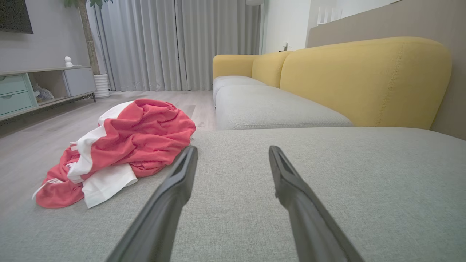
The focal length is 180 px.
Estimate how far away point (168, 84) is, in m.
3.65
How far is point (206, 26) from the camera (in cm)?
335.1
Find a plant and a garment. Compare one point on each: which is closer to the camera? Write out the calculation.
Plant: pixel (91, 50), depth ≈ 266.1 cm
Garment: pixel (139, 137), depth ≈ 29.2 cm
Comparison: 29.2 < 266.1
Closer: garment
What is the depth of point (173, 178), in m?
0.08
